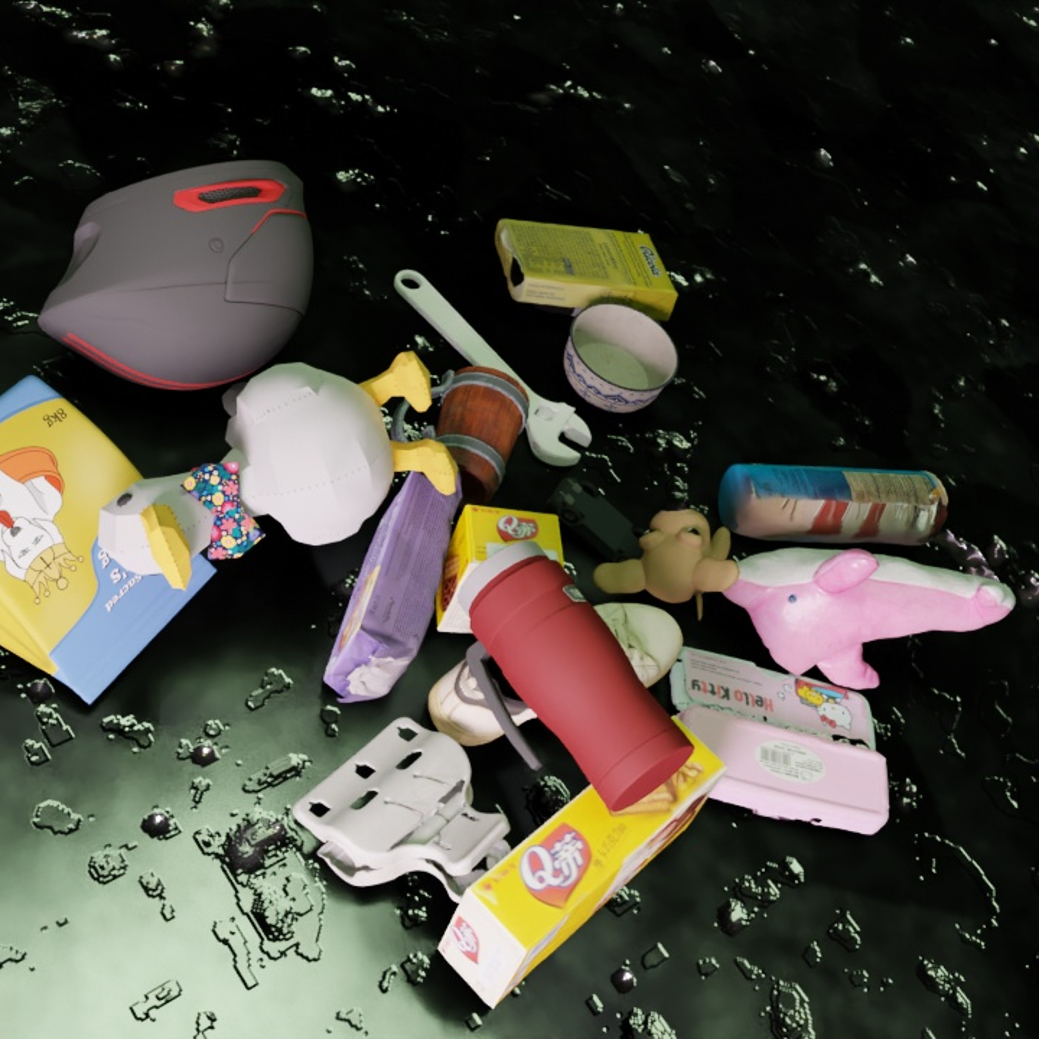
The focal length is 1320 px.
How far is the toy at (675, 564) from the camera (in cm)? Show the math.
Opposite edges: (609, 594), (694, 509)
Actual size across the line of sight ≈ 10.8 cm
Size in the image = sqrt((694 - 609)^2 + (594 - 509)^2) = 120 px
Depth = focal length * actual size / size in the image = 1320 * 10.8 / 120 = 118.8 cm
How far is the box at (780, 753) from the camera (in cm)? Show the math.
Opposite edges: (673, 705), (885, 758)
Actual size across the line of sight ≈ 19.2 cm
Size in the image = sqrt((885 - 673)^2 + (758 - 705)^2) = 219 px
Depth = focal length * actual size / size in the image = 1320 * 19.2 / 219 = 115.7 cm
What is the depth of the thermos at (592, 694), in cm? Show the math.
Opposite edges: (481, 563), (660, 786)
Actual size across the line of sight ≈ 21.1 cm
Size in the image = sqrt((660 - 481)^2 + (786 - 563)^2) = 286 px
Depth = focal length * actual size / size in the image = 1320 * 21.1 / 286 = 97.4 cm
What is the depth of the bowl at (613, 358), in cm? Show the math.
Opposite edges: (564, 358), (678, 358)
Actual size across the line of sight ≈ 11.5 cm
Size in the image = 678 - 564 = 114 px
Depth = focal length * actual size / size in the image = 1320 * 11.5 / 114 = 133.2 cm
